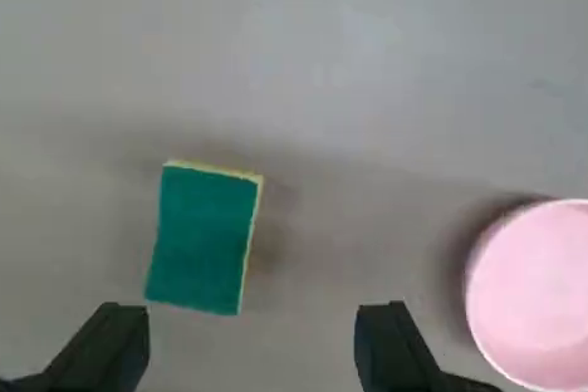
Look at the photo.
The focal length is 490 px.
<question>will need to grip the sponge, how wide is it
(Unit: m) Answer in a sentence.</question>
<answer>The span of the sponge from edge to edge is 0.065 m.</answer>
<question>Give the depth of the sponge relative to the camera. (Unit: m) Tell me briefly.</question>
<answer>The depth at the sponge is 0.341 m.</answer>
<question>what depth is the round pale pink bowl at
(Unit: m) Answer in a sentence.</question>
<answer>From the viewpoint of this photo, the round pale pink bowl is 0.354 m away.</answer>
